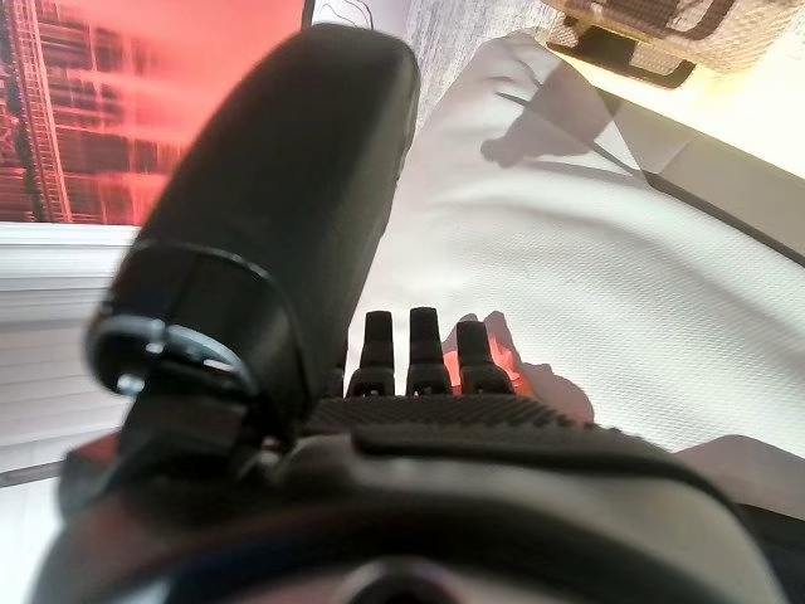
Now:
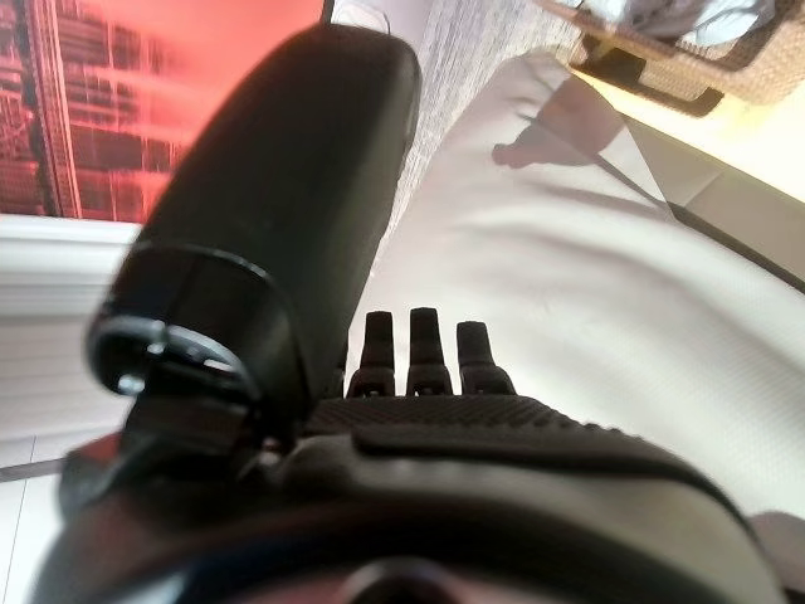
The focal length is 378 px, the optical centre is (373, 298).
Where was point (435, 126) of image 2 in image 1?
[421, 113]
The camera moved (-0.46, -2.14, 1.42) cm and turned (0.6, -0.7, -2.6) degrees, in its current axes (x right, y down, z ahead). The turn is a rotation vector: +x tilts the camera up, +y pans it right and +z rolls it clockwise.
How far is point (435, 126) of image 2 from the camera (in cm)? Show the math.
Match in image 1: (421, 113)
Lens distortion: small
Corrected for the turn = (421, 113) rotated by (-0.6, 0.7, 2.6) degrees = (434, 120)
Disparity in y = 120 − 126 = -6 px, too small to triangulate
Depth ≈ 145.2 cm
